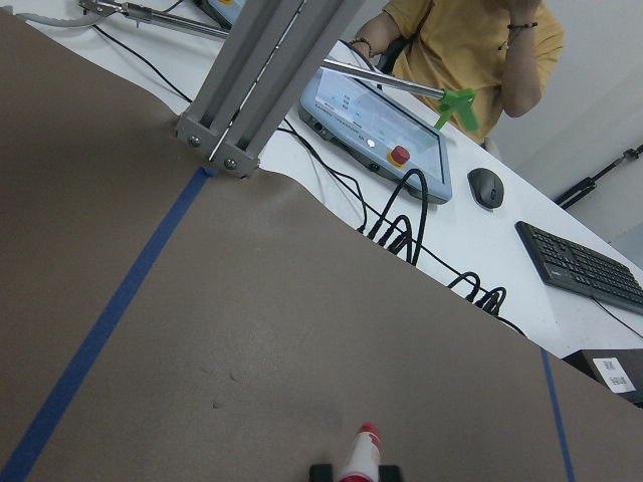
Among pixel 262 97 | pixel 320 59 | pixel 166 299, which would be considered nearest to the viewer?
pixel 166 299

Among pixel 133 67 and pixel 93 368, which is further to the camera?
pixel 133 67

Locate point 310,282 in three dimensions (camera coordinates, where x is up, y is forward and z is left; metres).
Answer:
(-0.031, 0.368, 0.008)

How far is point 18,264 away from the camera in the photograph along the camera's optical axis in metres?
0.250

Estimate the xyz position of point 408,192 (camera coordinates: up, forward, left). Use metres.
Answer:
(0.085, 0.778, -0.145)

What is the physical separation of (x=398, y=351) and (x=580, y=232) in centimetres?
100.0

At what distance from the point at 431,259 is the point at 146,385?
0.520 meters

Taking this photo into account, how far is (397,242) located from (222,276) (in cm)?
28.8

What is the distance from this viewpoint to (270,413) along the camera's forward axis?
28.2 cm

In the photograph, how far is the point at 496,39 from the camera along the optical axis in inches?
53.51

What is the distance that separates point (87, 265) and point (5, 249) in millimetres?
41

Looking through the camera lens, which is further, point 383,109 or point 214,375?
point 383,109

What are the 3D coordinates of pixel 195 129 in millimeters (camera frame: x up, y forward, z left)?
(89, 363, 98)

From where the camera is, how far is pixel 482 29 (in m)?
1.362

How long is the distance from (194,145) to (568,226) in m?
1.051

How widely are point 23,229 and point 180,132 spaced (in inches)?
5.70

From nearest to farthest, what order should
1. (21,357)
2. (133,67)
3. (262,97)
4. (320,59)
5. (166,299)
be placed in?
(21,357), (166,299), (320,59), (262,97), (133,67)

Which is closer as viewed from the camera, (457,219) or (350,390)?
(350,390)

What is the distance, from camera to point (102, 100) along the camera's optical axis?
35.5cm

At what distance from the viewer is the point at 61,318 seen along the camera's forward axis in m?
0.246

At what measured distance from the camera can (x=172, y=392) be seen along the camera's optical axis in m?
0.257

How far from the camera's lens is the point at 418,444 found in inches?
13.12

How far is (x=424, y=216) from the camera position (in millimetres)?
457
